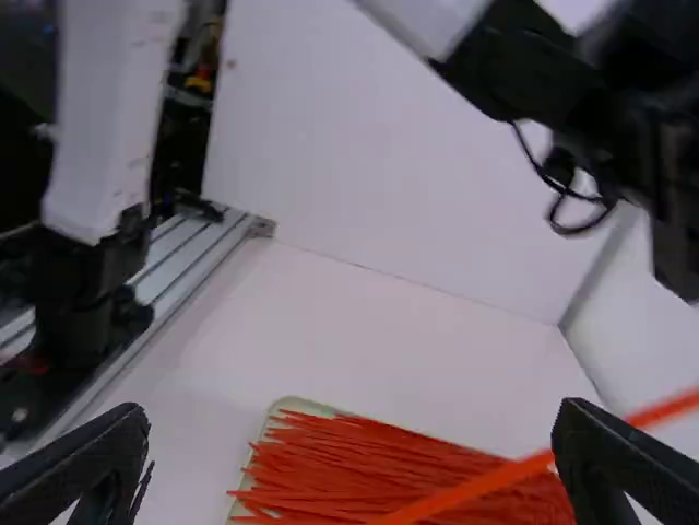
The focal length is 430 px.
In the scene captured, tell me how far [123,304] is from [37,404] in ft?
0.458

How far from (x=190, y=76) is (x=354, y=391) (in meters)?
1.463

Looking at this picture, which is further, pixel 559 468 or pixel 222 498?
pixel 222 498

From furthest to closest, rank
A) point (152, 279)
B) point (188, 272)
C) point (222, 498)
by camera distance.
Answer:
point (188, 272) → point (152, 279) → point (222, 498)

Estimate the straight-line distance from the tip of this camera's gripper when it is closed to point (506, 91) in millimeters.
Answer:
203

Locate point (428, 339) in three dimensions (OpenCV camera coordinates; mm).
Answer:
(126, 116, 694)

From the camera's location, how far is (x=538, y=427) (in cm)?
58.1

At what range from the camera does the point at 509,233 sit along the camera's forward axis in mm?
808

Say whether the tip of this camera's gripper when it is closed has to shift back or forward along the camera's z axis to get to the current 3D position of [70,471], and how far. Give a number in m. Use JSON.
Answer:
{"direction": "back", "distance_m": 0.025}

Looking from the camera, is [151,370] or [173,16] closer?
[173,16]

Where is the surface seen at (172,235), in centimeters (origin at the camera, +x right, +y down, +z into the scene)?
(-28.4, -5.1, 67.8)

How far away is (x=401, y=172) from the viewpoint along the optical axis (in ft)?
2.555

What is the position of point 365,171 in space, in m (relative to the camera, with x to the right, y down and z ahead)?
(0.026, -0.176, 0.783)

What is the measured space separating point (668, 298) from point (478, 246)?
0.310 m

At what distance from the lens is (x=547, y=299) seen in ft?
2.800

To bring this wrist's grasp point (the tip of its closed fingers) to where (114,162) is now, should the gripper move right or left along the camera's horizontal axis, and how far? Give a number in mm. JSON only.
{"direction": "left", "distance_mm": 167}

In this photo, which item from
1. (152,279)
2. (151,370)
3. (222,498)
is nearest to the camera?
(222,498)

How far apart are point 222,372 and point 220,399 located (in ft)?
0.140

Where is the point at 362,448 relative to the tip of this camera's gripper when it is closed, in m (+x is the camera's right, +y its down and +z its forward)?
(0.011, 0.157, 0.358)

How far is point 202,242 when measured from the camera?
27.13 inches

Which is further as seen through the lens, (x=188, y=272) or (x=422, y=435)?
(x=188, y=272)

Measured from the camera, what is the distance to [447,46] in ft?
0.743

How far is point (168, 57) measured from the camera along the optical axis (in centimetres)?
30.9

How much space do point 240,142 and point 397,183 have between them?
0.296 m

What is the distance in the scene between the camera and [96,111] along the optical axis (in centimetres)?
28.3

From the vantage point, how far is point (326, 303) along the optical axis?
2.290 ft
